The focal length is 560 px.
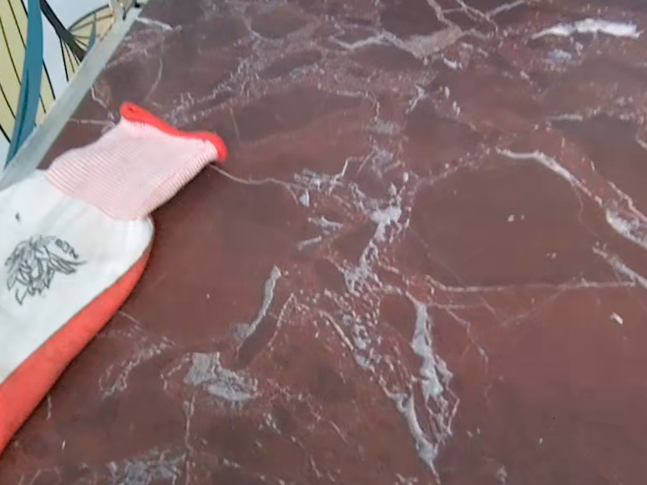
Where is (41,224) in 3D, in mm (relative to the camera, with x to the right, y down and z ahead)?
(-136, -8, 254)

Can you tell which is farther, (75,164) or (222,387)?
(75,164)

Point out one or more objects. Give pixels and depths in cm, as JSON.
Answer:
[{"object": "orange glove", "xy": [4, 305], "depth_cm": 22.8}]

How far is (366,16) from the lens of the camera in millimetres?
376

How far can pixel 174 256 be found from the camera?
0.261 meters

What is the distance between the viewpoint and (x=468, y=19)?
1.214ft

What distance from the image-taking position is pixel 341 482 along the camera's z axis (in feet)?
0.654

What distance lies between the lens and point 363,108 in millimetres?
323

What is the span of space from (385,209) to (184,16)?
0.682 feet

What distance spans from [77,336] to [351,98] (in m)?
0.193

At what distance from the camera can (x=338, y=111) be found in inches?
12.68

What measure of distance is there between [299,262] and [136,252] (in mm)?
75

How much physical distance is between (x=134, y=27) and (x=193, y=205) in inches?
6.57

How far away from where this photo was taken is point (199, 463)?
202 millimetres

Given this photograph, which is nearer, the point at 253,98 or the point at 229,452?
the point at 229,452

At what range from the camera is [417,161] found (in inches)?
11.70

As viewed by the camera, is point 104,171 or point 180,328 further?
point 104,171

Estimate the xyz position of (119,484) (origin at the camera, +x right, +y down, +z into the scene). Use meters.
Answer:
(-0.077, 0.085, 0.196)
